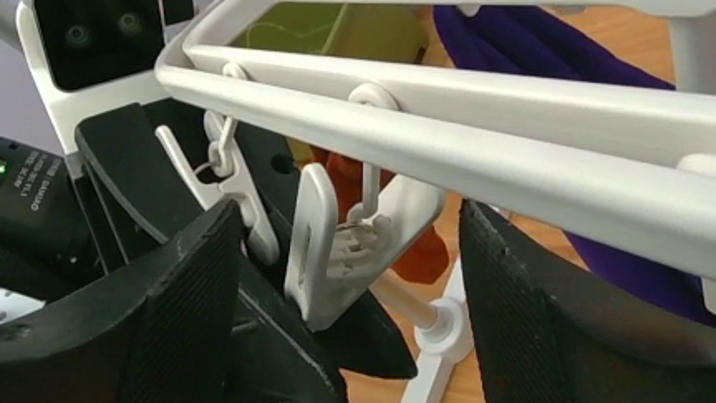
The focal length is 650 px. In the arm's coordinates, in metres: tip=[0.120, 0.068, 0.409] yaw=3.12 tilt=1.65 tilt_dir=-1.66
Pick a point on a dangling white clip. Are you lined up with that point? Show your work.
Dangling white clip: pixel (335, 259)
Spot straight below the gripper: (369, 233)
Gap right in the image ≈ -0.009 m
Gap up in the image ≈ -0.003 m
Image right, in the arm's axes = (cos(yaw), sin(yaw)) = (cos(3.12), sin(3.12)) = (-1.000, 0.022)
Image up, in the arm's axes = (-sin(yaw), cos(yaw)) = (-0.022, -1.000)
Move = gap right × image right + gap up × image up = -0.009 × (-1.000, 0.022) + (-0.003) × (-0.022, -1.000) = (0.009, 0.003) m
Target = tip + move = (0.120, 0.068) + (0.009, 0.003) = (0.129, 0.071) m
Distance to move = √(0.009² + 0.003²) = 0.009 m
Lined up (within 0.02 m)? 0.009 < 0.02, so yes
